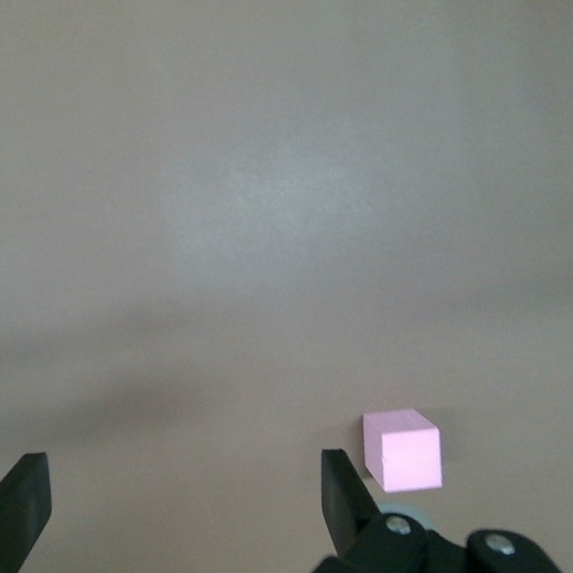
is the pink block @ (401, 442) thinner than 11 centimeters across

yes

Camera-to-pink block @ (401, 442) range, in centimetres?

46.7

